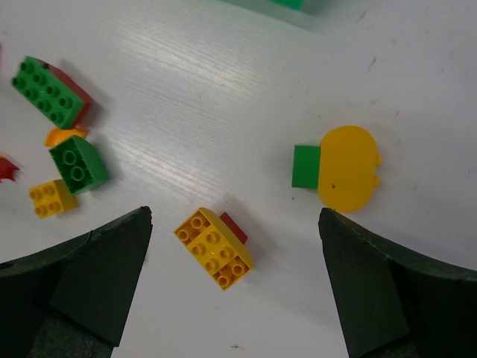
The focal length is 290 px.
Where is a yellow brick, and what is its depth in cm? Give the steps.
Position in the image: (52, 198)
Edge pixels: (48, 183), (58, 213)
Size in pixels = √((58 - 48)² + (213 - 183)²) = 32 px
Physical size ≈ 3.0 cm
Distance = focal length · physical size / size in pixels = 290 · 3.0 / 32 = 27.2 cm
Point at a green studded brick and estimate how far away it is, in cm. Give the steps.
Position in the image: (307, 154)
Edge pixels: (304, 188), (307, 146)
Size in pixels = √((307 - 304)² + (188 - 146)²) = 42 px
Physical size ≈ 3.1 cm
Distance = focal length · physical size / size in pixels = 290 · 3.1 / 42 = 21.4 cm
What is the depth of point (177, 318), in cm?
28.9
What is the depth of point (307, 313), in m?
0.262
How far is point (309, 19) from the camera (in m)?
0.230
